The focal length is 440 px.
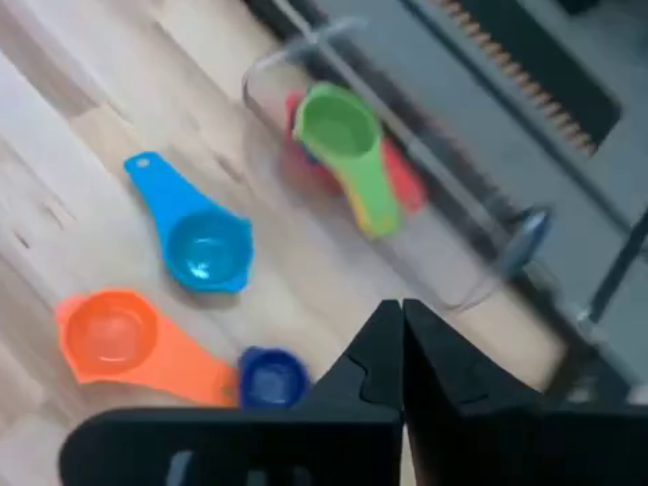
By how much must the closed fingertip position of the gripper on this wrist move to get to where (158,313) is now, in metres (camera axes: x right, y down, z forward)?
(-0.134, 0.032, 0.209)

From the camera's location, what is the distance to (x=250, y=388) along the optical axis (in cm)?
32.6

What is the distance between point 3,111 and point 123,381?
0.244 metres

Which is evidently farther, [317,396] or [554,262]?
[554,262]

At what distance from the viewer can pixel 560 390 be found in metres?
0.401

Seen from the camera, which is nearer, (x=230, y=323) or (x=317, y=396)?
(x=317, y=396)

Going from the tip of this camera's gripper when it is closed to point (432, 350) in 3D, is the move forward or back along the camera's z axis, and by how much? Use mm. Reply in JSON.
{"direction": "back", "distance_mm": 32}

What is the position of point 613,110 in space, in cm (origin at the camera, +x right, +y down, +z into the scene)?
(138.6, -63.7, 199.7)

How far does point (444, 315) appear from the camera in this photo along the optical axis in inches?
16.18

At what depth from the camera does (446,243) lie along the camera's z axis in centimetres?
44.1

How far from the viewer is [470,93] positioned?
1.750 metres

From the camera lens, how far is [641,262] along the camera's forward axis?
168.1 centimetres

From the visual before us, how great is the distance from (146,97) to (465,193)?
12.49 inches

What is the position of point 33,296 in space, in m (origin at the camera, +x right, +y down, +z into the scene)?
(-0.206, 0.038, 0.324)

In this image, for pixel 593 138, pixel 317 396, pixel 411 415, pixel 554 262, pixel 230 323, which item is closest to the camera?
pixel 317 396

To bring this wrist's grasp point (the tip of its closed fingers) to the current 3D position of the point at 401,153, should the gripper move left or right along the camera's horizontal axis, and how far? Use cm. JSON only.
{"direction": "right", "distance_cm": 6.1}

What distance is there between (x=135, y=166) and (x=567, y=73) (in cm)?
221.2

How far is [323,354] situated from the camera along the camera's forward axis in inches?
14.44

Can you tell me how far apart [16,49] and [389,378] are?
46.2 cm

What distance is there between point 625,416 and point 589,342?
46.4 centimetres

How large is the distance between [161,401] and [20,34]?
0.338 metres

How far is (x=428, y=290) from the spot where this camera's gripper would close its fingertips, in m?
0.320

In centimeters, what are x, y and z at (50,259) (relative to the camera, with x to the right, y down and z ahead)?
(-20.1, 1.2, 33.6)

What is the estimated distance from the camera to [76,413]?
0.305m

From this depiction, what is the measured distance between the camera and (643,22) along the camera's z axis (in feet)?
7.846

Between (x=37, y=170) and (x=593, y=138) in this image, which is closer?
(x=37, y=170)

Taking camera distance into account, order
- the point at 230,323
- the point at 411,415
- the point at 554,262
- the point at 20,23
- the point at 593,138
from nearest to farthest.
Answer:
1. the point at 411,415
2. the point at 230,323
3. the point at 20,23
4. the point at 554,262
5. the point at 593,138
